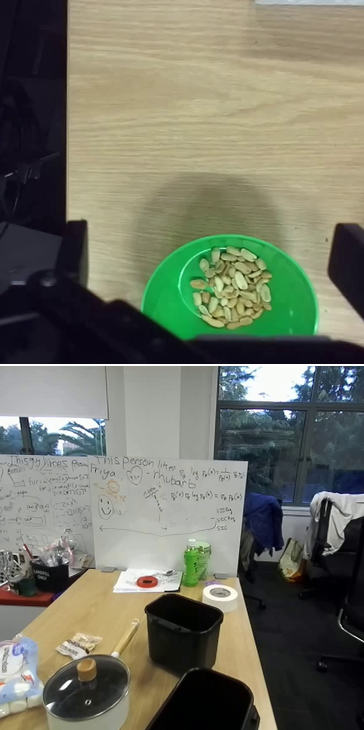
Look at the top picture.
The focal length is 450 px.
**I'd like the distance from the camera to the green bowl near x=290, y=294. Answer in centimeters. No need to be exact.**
Maybe 44 centimeters.

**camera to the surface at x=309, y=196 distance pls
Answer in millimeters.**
461 millimeters or so.

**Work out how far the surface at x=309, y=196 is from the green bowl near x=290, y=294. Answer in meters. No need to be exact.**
Straight line: 0.10 meters.

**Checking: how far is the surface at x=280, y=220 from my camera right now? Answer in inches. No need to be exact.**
Roughly 18 inches from the viewpoint.

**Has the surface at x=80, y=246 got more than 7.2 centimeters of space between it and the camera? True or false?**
true

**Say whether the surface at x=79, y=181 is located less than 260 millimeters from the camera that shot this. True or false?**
false

